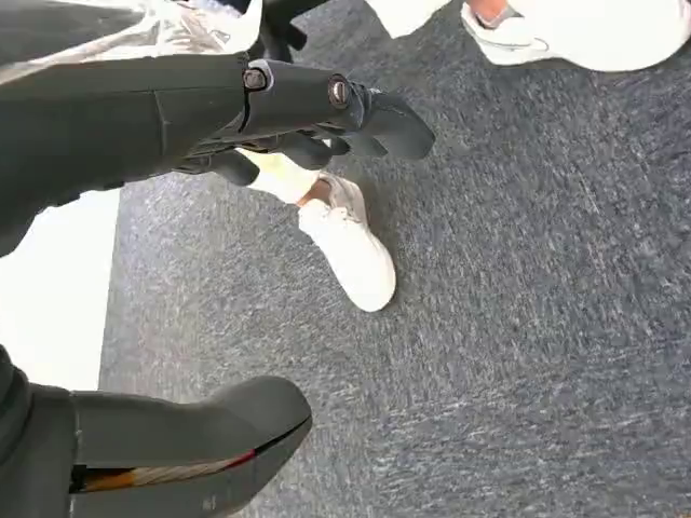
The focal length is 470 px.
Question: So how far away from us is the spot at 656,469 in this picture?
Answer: 52.0 cm

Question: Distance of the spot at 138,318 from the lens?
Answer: 136.3 cm

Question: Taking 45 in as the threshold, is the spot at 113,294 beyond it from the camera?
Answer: Yes

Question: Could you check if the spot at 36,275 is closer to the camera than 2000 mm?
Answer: Yes

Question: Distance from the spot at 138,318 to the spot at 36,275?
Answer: 44.8 cm

